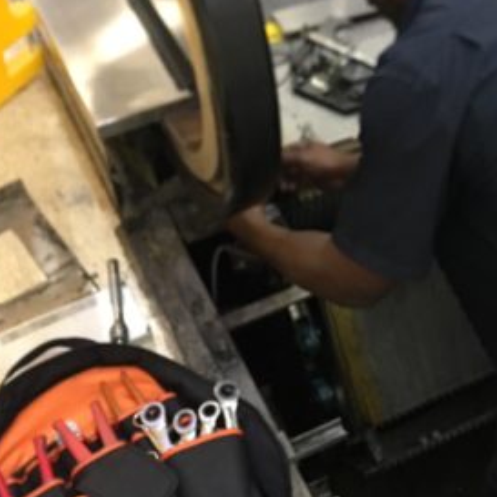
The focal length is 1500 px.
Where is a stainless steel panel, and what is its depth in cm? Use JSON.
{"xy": [97, 37], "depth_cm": 222.3}
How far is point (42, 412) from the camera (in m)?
1.909
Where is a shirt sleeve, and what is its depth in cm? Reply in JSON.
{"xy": [397, 179], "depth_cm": 191.8}
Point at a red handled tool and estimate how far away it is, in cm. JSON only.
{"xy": [0, 486], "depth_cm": 181.7}
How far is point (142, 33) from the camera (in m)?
2.218
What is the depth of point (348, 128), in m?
2.479
